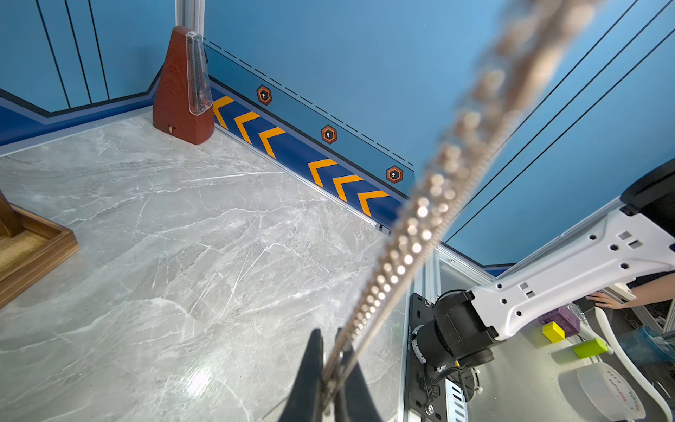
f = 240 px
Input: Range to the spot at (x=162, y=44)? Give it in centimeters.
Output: Approx. 55.9 cm.
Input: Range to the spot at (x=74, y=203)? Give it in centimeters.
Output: Approx. 35.8 cm.
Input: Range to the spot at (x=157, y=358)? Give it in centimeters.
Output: Approx. 28.0 cm.
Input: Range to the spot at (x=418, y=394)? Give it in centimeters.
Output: Approx. 36.7 cm.
